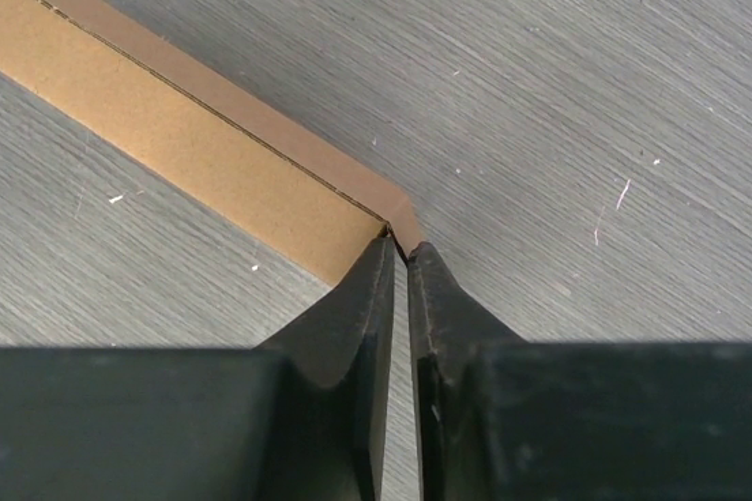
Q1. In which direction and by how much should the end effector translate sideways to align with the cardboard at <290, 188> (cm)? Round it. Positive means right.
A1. -3

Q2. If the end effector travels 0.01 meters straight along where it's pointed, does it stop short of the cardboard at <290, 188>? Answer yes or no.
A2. Yes

